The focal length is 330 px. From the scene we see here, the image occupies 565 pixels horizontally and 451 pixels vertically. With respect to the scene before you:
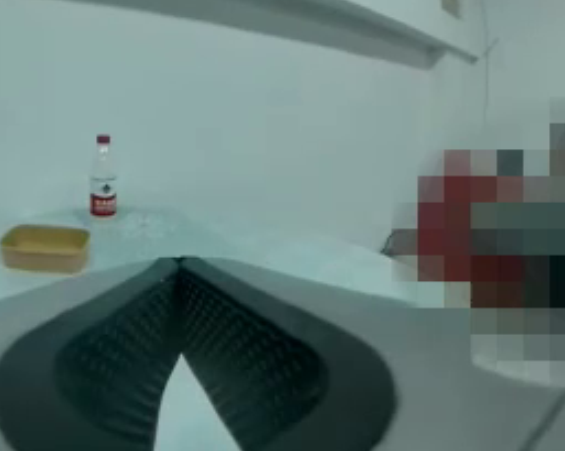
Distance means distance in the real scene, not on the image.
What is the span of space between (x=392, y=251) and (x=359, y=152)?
0.816 meters

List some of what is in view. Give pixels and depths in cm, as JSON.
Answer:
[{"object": "bottle", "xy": [100, 179], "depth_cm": 69.7}]

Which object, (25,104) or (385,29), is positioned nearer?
(25,104)

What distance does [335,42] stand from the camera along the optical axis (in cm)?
139.7

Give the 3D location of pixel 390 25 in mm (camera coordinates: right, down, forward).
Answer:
(612, -955, 1541)

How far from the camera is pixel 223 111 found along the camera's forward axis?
107.2 centimetres

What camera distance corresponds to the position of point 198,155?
3.470 ft

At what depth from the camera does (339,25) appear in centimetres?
139.6

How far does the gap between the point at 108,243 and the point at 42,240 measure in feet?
0.480

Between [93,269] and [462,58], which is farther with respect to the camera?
[462,58]

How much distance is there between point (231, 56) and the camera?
1.034 meters

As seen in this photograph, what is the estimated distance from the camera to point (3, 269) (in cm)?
49.0

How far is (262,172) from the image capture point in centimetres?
127.9

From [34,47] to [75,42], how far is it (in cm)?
11.8

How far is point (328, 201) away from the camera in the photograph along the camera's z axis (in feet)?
5.324

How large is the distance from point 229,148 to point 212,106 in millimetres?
165

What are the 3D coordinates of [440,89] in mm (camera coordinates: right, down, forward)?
(1183, -881, 2303)

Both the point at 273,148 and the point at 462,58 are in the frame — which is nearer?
the point at 273,148
